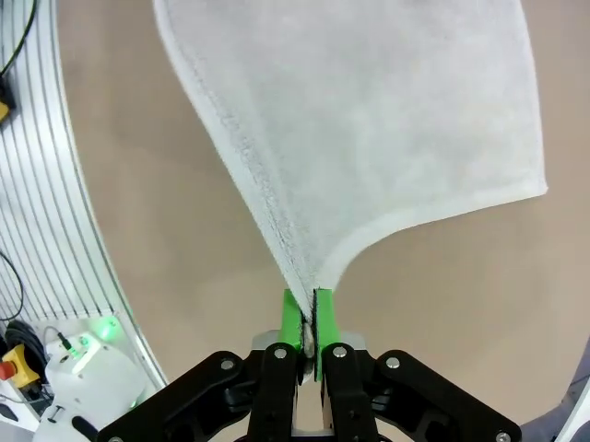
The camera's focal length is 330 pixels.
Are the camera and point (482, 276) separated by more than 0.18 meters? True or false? true
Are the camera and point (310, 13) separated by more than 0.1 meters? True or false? true
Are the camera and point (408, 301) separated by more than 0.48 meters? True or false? false
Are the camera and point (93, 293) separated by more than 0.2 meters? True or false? true
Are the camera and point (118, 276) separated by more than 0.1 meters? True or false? true
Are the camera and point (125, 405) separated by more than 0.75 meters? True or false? false
